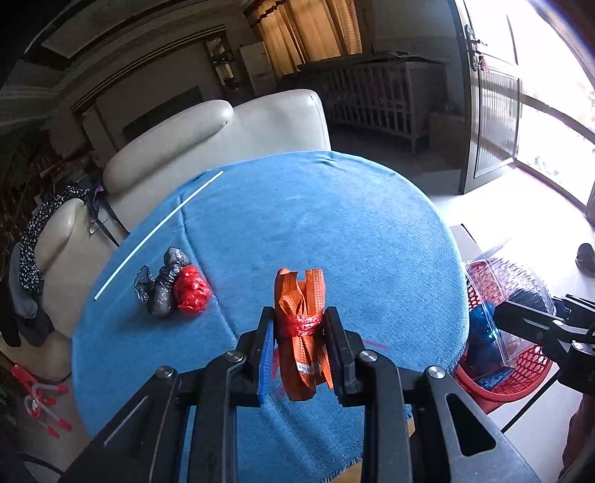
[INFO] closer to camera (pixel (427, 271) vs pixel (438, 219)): Pixel (427, 271).
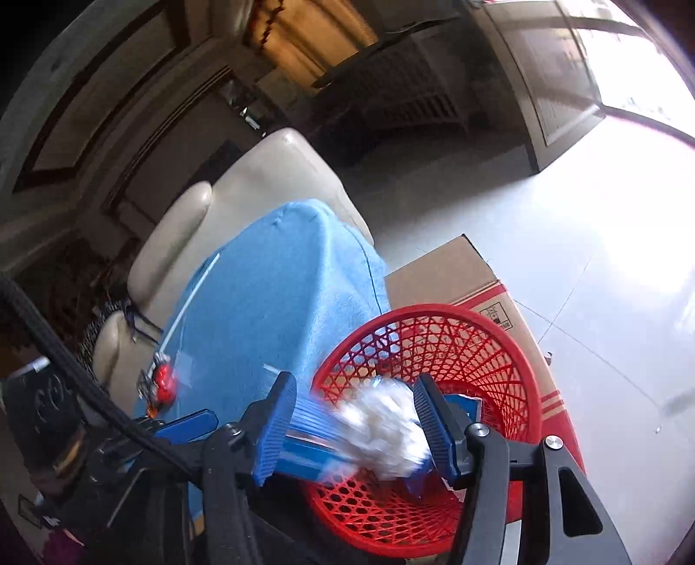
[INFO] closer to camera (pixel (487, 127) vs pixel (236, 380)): Pixel (236, 380).
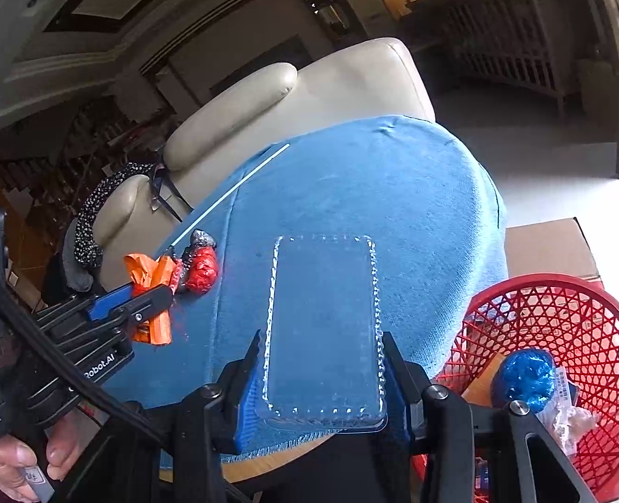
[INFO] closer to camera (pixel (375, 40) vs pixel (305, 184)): Pixel (305, 184).
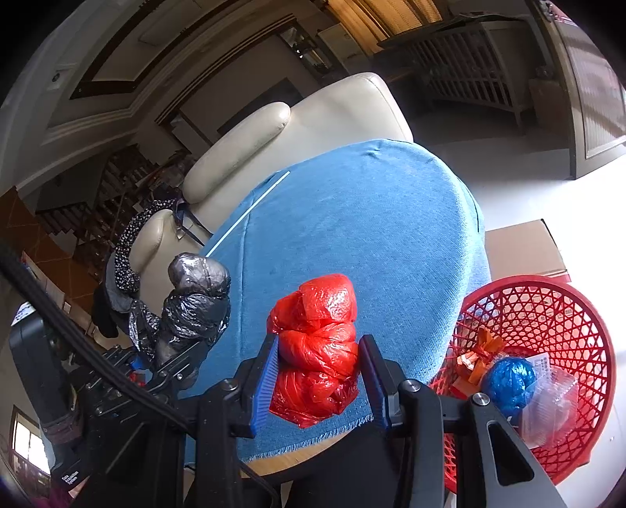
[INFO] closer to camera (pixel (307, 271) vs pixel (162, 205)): Pixel (307, 271).
